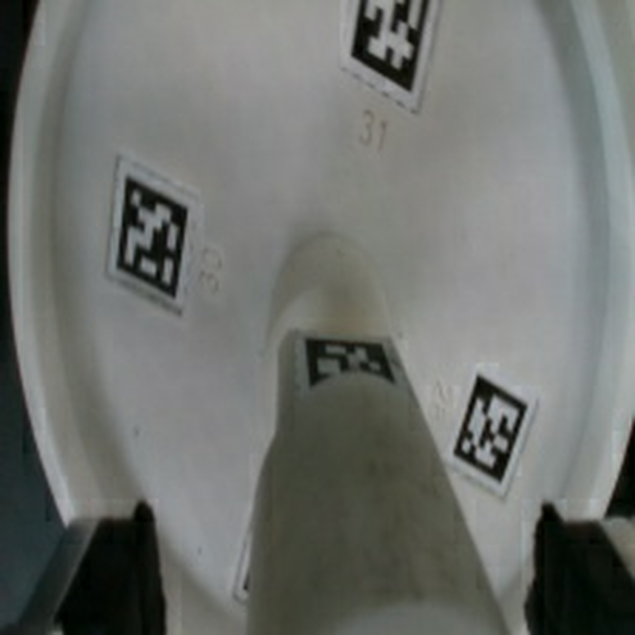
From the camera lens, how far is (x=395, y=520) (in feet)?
0.24

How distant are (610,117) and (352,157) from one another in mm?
79

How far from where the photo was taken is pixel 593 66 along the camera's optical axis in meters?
0.14

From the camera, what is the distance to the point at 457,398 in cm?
16.6

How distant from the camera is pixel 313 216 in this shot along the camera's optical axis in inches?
5.91

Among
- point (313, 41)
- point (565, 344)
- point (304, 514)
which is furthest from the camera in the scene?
point (565, 344)

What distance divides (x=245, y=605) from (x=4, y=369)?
10.5cm

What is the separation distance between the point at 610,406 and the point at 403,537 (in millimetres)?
120

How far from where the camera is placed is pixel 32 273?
14.3 centimetres

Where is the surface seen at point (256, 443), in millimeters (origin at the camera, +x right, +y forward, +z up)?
(-25, 170, -28)

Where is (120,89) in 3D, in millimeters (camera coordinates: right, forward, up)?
(-63, 140, 39)

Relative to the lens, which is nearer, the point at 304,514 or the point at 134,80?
the point at 304,514

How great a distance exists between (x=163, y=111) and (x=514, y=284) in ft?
0.40

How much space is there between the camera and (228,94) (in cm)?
14.1

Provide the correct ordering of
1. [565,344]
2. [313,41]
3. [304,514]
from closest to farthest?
[304,514], [313,41], [565,344]

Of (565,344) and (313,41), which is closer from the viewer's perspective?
(313,41)

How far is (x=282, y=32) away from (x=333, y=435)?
82 mm

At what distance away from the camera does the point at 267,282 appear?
0.15 m

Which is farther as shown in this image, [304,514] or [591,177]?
[591,177]

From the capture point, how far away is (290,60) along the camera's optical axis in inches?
5.48

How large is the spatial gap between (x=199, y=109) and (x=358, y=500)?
3.82 inches

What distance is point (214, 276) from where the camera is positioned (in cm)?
15.5

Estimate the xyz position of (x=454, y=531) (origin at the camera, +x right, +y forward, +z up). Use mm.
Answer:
(22, 76, -21)
